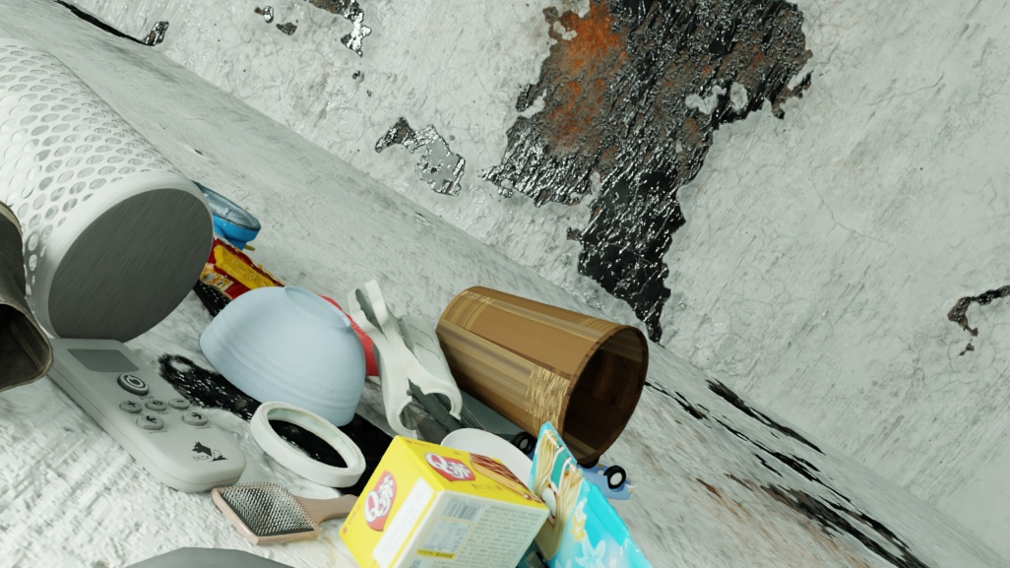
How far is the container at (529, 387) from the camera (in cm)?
85.0
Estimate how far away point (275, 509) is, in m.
0.58
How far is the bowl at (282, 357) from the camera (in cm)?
78.0
